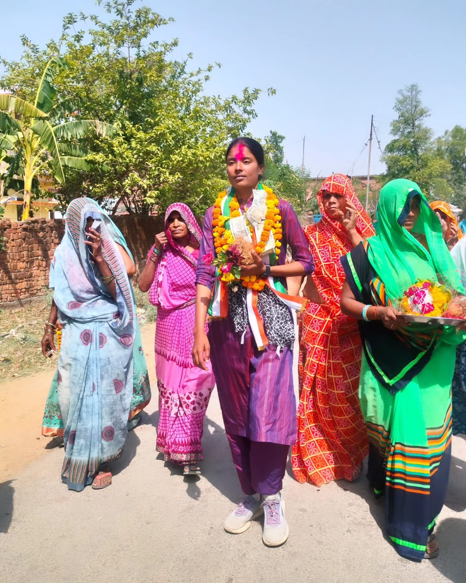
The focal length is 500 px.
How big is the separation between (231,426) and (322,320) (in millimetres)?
1088

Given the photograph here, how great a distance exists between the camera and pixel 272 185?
22375 mm

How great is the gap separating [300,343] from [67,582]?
7.14 ft

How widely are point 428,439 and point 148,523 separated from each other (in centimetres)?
175

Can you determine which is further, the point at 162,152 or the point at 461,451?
the point at 162,152

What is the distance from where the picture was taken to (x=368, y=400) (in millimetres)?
2883

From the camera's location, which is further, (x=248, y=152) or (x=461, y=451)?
(x=461, y=451)

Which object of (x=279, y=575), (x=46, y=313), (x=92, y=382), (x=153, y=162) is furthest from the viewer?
(x=153, y=162)

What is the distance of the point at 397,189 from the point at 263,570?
2170 mm

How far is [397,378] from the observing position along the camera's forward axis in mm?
2754

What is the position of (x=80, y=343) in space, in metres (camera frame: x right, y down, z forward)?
(-1.11, 0.38, 3.63)

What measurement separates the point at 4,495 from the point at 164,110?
10.8 meters

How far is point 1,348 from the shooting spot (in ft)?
24.5

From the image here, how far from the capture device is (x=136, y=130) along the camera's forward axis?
12469 mm

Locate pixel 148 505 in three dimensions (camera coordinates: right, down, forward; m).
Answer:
(-0.56, 1.43, 3.32)

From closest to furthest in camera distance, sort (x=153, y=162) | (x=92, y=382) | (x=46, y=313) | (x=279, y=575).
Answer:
(x=279, y=575) → (x=92, y=382) → (x=46, y=313) → (x=153, y=162)

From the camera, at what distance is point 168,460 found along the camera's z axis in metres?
3.96

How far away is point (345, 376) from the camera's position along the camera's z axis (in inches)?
139

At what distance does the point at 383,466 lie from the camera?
3186mm

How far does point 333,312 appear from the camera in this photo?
11.8 ft

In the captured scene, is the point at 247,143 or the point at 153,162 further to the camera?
the point at 153,162

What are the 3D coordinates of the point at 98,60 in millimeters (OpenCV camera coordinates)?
(-3323, -5706, 12281)

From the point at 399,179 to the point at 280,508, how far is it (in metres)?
2.08
